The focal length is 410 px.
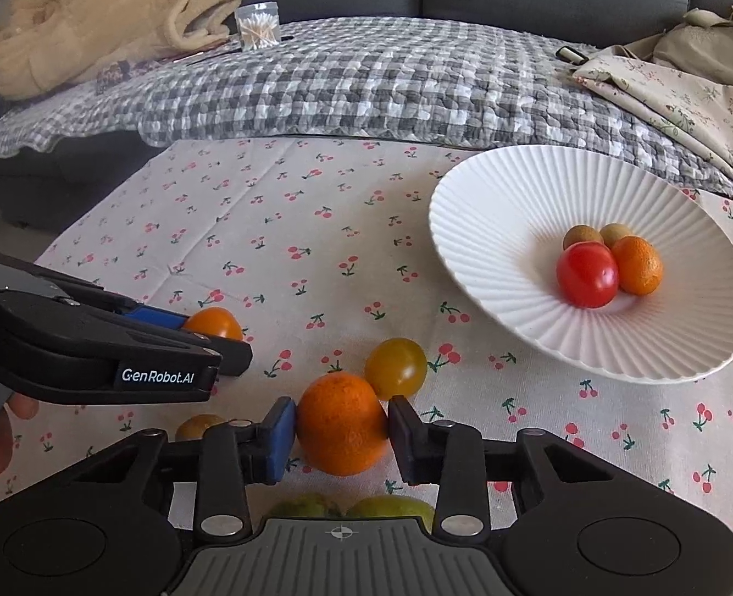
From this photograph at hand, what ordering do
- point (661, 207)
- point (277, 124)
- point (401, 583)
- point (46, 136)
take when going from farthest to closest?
point (46, 136) → point (277, 124) → point (661, 207) → point (401, 583)

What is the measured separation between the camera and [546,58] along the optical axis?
47.8 centimetres

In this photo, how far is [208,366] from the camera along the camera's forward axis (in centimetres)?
13.7

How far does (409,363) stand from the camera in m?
0.181

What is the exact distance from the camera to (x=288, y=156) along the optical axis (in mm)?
389

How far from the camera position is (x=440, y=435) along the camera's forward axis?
97mm

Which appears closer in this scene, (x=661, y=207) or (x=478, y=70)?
(x=661, y=207)

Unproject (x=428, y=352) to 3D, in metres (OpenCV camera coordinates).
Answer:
(0.033, 0.028, 0.212)

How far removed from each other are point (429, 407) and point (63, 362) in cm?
15.6

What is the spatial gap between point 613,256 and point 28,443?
0.379m

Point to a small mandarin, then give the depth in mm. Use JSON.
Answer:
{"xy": [638, 264], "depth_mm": 200}

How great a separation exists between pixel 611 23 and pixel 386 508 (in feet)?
2.792

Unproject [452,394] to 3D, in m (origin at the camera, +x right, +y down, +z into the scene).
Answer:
(0.042, 0.047, 0.195)

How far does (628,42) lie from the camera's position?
0.542 metres

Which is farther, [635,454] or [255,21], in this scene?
[255,21]

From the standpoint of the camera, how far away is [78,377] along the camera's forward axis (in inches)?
3.56

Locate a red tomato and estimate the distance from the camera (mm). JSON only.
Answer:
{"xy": [587, 274], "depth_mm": 204}

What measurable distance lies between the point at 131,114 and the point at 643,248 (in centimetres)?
65.1

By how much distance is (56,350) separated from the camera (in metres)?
0.084
